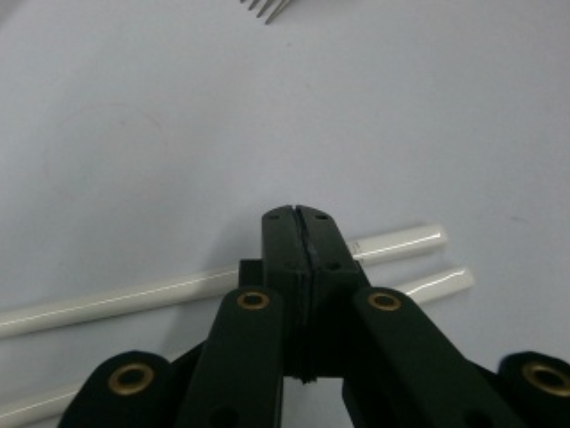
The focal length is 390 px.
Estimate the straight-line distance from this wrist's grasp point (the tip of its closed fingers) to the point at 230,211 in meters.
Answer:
0.02

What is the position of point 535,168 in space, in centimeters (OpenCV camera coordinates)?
(9.4, -1.7, 15.1)

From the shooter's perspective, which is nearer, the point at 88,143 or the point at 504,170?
the point at 88,143

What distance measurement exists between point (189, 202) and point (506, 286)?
0.11m

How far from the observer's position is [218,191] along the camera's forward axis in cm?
12.6

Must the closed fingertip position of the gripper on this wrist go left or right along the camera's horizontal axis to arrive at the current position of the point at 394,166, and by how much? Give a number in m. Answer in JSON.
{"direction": "right", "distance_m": 0.036}

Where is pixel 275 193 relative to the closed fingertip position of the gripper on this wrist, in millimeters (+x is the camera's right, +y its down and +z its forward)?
(-6, -13, 16)

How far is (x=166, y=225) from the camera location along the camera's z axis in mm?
119

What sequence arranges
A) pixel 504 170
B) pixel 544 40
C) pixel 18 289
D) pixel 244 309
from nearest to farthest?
pixel 244 309, pixel 18 289, pixel 504 170, pixel 544 40

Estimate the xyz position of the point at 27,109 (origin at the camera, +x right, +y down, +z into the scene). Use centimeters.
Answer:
(-8.8, -3.6, 12.6)

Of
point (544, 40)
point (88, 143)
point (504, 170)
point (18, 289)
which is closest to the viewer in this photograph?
point (18, 289)

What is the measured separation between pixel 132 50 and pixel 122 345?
10.6 cm

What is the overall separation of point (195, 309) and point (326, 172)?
6.3 centimetres

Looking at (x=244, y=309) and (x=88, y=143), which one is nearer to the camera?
(x=244, y=309)

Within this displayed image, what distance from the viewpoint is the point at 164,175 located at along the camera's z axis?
4.91 inches

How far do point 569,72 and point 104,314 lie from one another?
20.8 cm

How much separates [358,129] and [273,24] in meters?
0.06

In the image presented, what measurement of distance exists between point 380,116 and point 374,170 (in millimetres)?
24

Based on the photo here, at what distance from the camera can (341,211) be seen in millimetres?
131

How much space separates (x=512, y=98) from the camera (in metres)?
0.16

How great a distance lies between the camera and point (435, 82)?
16.0cm

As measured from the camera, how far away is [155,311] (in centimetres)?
10.9

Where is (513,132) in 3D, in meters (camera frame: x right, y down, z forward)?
(0.089, -0.032, 0.156)

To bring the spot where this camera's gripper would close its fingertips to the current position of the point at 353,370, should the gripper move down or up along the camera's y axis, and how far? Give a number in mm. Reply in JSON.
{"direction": "down", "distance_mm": 21}

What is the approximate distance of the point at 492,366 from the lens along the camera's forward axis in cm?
12.0

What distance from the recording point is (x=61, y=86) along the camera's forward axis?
0.430ft

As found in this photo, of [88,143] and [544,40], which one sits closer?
[88,143]
